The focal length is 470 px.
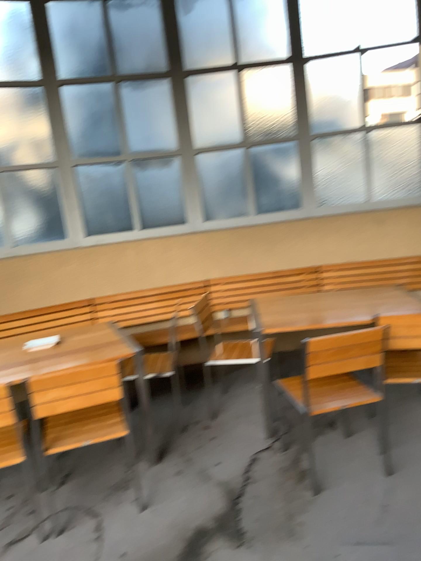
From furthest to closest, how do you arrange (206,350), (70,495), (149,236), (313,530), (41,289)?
(149,236), (41,289), (206,350), (70,495), (313,530)

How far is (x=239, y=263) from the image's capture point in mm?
4473

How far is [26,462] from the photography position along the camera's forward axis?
3.00 m

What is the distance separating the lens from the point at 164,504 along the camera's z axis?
248 cm

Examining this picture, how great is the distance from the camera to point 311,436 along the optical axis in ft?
9.64

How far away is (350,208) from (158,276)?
1977mm

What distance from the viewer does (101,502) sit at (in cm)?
256

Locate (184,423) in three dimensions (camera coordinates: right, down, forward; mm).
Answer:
(-184, 1081, 3387)

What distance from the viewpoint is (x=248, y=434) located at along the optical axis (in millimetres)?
3129

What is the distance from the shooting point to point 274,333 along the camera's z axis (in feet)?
9.59

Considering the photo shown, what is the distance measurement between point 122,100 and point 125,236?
1.25 m

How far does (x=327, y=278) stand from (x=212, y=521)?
266 cm

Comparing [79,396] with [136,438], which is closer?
[79,396]

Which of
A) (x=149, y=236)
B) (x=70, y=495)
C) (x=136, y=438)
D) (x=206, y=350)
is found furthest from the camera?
(x=149, y=236)

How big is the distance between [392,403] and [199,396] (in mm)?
1483

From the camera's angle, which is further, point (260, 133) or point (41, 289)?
point (260, 133)

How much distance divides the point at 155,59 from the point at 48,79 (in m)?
0.98

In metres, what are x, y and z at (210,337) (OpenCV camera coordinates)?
(0.01, 0.47, 3.45)

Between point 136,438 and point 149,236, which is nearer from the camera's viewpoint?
point 136,438

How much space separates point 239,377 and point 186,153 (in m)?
2.15

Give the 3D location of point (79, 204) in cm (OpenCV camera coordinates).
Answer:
(-121, -65, 430)

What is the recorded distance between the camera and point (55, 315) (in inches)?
162

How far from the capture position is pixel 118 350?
2.69 metres
